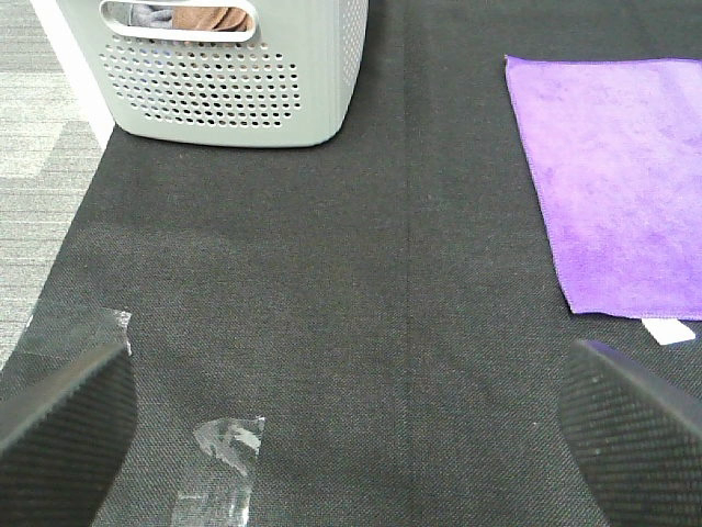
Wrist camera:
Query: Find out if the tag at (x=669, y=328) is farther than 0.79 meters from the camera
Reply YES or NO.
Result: NO
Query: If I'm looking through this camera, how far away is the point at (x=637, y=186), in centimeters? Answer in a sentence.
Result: The range from the camera to the point at (x=637, y=186) is 45.3 centimeters.
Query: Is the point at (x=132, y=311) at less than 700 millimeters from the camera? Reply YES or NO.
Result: YES
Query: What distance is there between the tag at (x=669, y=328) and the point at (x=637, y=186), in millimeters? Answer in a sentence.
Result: Taking depth into account, the tag at (x=669, y=328) and the point at (x=637, y=186) are 135 millimeters apart.
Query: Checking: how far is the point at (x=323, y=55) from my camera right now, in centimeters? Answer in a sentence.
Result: Looking through the camera, the point at (x=323, y=55) is about 41.9 centimeters away.
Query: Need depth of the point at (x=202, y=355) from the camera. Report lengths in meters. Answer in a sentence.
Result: The point at (x=202, y=355) sits 0.364 meters from the camera.
